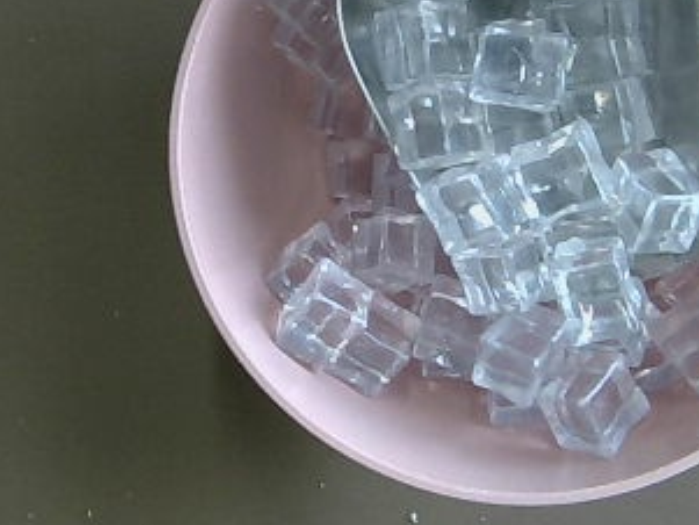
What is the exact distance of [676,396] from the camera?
0.33 m

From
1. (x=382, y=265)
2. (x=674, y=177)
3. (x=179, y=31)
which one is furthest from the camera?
(x=179, y=31)

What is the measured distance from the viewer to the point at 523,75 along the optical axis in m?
0.31

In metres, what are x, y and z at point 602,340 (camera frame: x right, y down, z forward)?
(0.074, 0.022, 0.316)

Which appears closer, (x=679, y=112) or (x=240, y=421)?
(x=679, y=112)

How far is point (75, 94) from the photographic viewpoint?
0.40m

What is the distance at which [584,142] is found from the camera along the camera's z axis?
0.997 ft

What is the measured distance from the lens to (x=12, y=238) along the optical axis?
0.40 meters

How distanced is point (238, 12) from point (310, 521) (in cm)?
19.3

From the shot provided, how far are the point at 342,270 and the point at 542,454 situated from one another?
82mm

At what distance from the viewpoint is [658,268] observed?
319 mm

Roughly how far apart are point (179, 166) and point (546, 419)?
13.4cm

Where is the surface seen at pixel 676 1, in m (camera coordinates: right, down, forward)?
(0.090, -0.072, 0.294)

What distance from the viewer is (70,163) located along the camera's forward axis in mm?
401

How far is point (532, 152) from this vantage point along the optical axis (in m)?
0.31

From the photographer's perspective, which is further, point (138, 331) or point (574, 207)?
point (138, 331)

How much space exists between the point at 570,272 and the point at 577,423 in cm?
4.7

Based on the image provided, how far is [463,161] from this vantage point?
0.31 m

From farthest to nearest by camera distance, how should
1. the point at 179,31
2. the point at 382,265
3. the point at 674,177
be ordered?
the point at 179,31 → the point at 382,265 → the point at 674,177

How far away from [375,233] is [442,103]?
0.05 meters

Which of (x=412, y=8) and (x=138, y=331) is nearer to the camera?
(x=412, y=8)

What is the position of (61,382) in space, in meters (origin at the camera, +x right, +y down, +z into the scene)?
(-0.108, 0.045, 0.406)

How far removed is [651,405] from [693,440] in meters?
0.02
